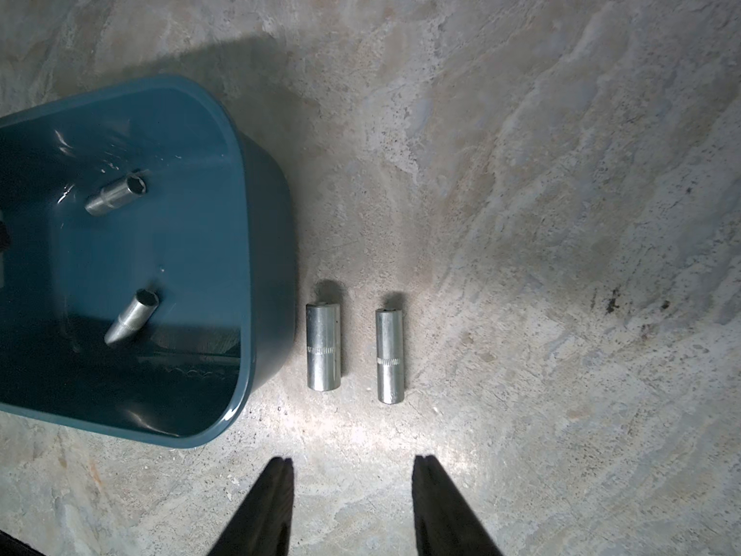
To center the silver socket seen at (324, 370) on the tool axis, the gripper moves 1.3 centimetres left and 3.2 centimetres down.
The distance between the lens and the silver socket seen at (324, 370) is 18.2 centimetres.
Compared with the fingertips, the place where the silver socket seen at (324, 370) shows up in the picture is higher.
